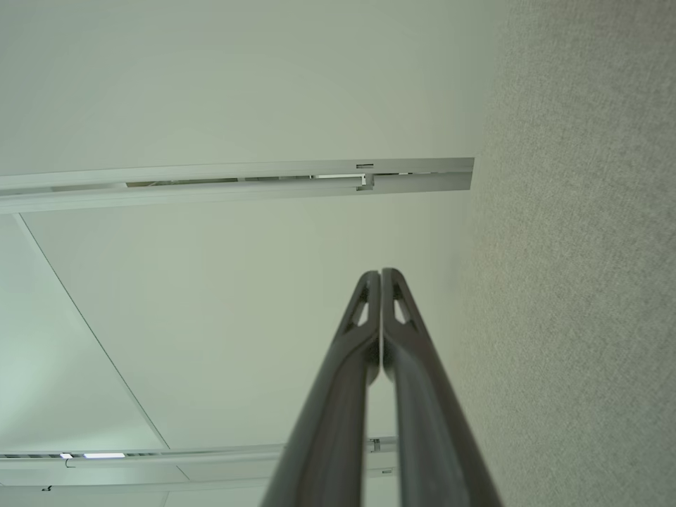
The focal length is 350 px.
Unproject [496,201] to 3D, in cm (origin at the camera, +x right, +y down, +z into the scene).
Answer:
(14.4, -4.8, 30.3)

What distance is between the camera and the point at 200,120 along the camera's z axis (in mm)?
679

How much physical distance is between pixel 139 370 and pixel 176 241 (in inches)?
20.49

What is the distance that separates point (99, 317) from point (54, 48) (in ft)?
2.142

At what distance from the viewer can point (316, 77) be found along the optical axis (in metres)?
0.622

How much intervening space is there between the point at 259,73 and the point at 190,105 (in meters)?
0.146

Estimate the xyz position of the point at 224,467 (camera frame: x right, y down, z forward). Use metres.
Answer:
(-0.436, 0.825, 1.367)

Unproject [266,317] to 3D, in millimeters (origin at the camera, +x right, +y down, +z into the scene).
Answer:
(-191, 175, 963)

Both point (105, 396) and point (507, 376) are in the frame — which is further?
point (105, 396)

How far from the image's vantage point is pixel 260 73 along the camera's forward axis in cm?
62.5

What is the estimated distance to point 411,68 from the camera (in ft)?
1.975

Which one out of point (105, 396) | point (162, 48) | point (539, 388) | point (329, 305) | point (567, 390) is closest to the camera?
point (567, 390)

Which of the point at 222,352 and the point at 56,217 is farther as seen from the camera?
the point at 222,352

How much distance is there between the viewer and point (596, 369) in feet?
0.579

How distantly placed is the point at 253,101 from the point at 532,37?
1.739 feet

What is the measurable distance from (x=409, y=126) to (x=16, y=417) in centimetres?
159.2

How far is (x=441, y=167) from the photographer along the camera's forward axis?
704mm

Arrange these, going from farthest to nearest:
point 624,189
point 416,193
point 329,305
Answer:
point 329,305
point 416,193
point 624,189

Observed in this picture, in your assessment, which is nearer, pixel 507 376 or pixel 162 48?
pixel 507 376

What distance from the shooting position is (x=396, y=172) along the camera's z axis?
0.716 m

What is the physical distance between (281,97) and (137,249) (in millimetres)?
500

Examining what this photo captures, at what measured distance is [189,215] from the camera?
2.616ft

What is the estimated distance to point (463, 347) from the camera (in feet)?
1.396
